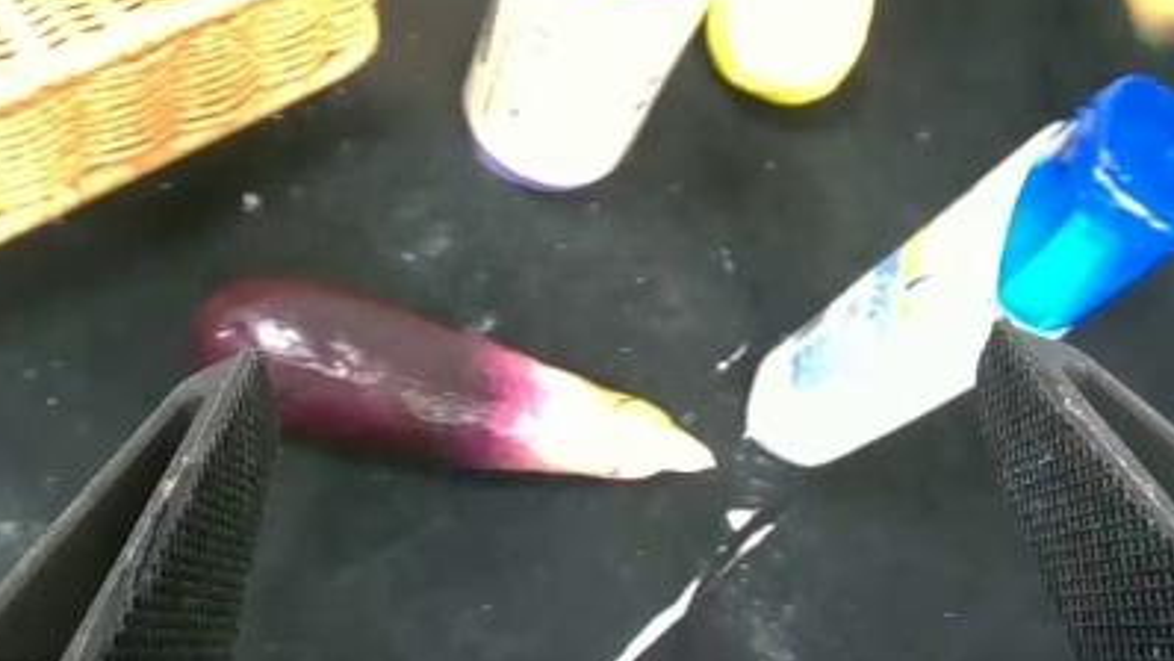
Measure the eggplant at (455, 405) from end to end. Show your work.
Actual size: about 15.5 cm
Endpoints: (198, 325), (665, 471)
Size in the image = sqrt((665 - 198)^2 + (471 - 325)^2) = 489 px
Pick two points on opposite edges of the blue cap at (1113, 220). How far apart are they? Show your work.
Actual size: about 3.4 cm
Endpoints: (1041, 162), (1161, 259)
Size in the image = sqrt((1161 - 1041)^2 + (259 - 162)^2) = 154 px
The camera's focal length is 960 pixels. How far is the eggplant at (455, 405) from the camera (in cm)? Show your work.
Depth = focal length * actual size / size in the image = 960 * 15.5 / 489 = 30.4 cm
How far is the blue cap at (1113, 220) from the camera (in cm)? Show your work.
Depth = focal length * actual size / size in the image = 960 * 3.4 / 154 = 21.2 cm
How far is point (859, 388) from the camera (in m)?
0.288
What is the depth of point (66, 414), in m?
0.287
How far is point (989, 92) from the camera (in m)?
0.450
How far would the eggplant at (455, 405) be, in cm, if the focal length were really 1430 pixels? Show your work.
Depth = focal length * actual size / size in the image = 1430 * 15.5 / 489 = 45.3 cm
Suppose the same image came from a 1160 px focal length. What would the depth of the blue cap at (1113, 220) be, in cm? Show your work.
Depth = focal length * actual size / size in the image = 1160 * 3.4 / 154 = 25.6 cm
